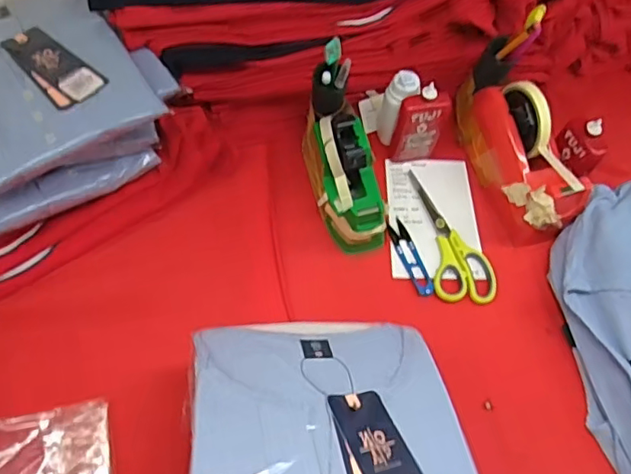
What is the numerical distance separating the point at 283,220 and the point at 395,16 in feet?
0.907

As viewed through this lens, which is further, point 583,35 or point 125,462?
point 583,35

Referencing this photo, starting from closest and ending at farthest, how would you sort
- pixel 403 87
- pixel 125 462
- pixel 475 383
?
pixel 125 462, pixel 475 383, pixel 403 87

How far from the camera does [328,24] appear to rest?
691 mm

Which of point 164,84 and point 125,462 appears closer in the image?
point 125,462

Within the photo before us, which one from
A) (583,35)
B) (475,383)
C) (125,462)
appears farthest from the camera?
(583,35)

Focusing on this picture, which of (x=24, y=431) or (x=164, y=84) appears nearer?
(x=24, y=431)

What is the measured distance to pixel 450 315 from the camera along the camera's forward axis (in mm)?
634

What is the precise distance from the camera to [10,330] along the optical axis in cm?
61.3

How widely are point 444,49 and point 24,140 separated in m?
0.490

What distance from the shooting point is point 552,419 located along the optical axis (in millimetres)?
581

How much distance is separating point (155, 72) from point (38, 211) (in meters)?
0.197

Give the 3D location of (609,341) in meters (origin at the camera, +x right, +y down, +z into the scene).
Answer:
(0.307, 0.109, 0.585)

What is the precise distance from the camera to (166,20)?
0.649 meters

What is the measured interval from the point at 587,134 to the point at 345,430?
1.437 ft

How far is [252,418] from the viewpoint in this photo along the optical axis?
16.55 inches

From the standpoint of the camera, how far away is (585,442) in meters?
0.575

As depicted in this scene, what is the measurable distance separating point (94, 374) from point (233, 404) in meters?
0.235

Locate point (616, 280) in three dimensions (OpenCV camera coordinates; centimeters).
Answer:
(32.2, 4.7, 60.1)

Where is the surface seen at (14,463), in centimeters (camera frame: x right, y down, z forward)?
(-29.2, 21.9, 54.5)

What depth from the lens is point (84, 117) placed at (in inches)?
22.54

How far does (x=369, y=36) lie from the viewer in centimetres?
70.7

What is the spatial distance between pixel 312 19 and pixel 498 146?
0.872 ft
